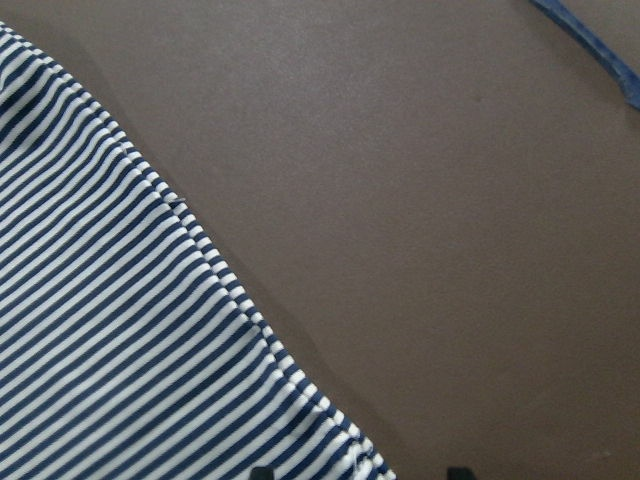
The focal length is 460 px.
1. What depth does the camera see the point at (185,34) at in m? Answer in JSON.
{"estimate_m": 0.205}
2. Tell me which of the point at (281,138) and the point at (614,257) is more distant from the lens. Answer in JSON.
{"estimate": "point at (281,138)"}
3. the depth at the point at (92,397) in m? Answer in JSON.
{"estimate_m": 0.173}
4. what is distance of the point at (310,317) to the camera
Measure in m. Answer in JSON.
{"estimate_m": 0.170}
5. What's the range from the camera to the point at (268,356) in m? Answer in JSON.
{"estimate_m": 0.163}
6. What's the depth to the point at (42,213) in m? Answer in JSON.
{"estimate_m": 0.195}
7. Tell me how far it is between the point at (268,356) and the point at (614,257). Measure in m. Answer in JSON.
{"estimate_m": 0.123}
